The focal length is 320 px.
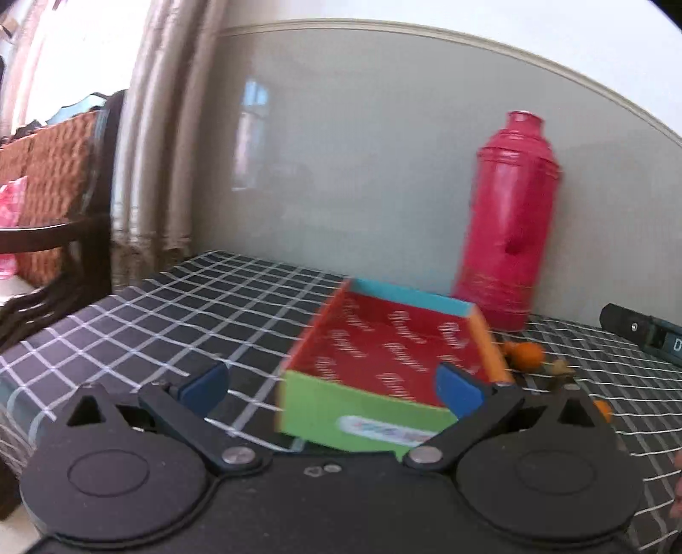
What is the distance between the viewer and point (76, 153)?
1.806ft

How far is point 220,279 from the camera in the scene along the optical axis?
499mm

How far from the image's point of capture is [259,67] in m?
0.572

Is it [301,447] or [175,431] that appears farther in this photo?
[301,447]

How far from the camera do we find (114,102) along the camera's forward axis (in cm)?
53.0

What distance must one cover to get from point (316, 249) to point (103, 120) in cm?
62.2

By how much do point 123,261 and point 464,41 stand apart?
0.854 meters

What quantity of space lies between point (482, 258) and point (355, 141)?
330 millimetres

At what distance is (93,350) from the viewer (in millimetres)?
250

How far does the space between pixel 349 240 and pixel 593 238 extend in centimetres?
54.4

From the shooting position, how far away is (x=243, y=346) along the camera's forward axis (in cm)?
32.2

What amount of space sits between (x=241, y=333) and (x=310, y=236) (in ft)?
1.134

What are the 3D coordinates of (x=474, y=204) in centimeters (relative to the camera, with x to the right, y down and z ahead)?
(23.6, -14.2, 48.5)

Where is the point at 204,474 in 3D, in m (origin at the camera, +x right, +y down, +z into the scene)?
(-0.025, 0.036, 0.051)

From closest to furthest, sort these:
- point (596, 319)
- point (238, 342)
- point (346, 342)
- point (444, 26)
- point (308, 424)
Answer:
1. point (308, 424)
2. point (238, 342)
3. point (346, 342)
4. point (444, 26)
5. point (596, 319)

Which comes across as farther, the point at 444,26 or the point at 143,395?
the point at 444,26

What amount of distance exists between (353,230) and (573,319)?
535 millimetres

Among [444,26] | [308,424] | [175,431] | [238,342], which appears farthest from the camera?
[444,26]

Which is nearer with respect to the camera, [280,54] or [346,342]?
[346,342]

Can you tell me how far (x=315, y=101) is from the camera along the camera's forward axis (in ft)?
1.882

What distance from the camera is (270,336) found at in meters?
0.352

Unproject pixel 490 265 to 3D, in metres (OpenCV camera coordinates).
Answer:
(0.245, -0.037, 0.456)

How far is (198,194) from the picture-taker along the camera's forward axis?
67.8cm
